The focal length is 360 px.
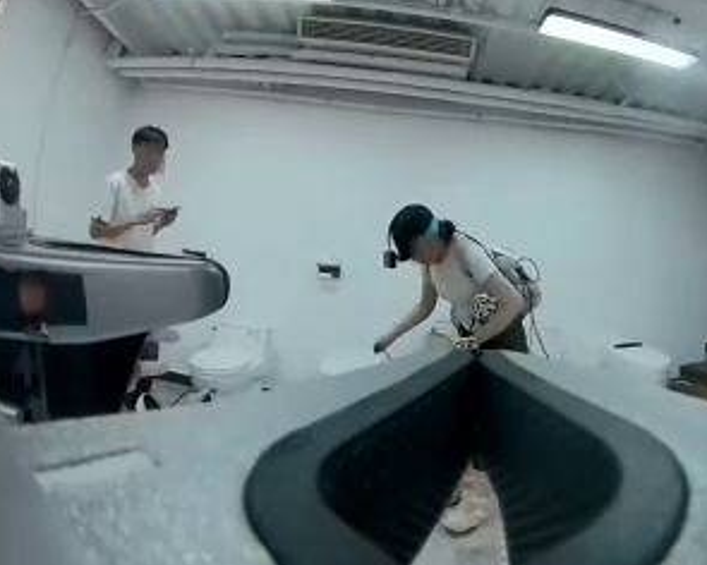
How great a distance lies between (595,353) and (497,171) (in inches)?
71.67

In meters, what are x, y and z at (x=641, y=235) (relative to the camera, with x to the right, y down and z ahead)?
(2.591, -0.290, 2.635)

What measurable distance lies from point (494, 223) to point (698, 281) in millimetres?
2245

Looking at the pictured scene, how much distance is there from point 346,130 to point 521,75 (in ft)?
5.39

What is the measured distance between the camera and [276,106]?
3.07 m

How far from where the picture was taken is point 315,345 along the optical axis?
3.06 m

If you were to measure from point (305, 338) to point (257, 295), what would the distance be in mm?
510

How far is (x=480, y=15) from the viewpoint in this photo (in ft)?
5.77

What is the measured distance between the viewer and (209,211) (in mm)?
3166

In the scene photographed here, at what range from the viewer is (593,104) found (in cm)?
224.8

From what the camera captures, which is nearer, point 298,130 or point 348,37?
point 348,37

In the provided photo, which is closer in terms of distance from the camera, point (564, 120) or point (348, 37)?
point (348, 37)

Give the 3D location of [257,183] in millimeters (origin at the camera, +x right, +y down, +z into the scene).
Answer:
(-832, -798, 3104)

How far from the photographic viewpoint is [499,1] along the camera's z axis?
173.5 centimetres

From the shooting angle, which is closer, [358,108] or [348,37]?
[348,37]

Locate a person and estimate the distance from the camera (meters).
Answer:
[454, 290], 1.481 meters

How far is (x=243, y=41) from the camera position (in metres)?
2.64

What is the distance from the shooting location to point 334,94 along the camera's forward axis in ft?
9.61
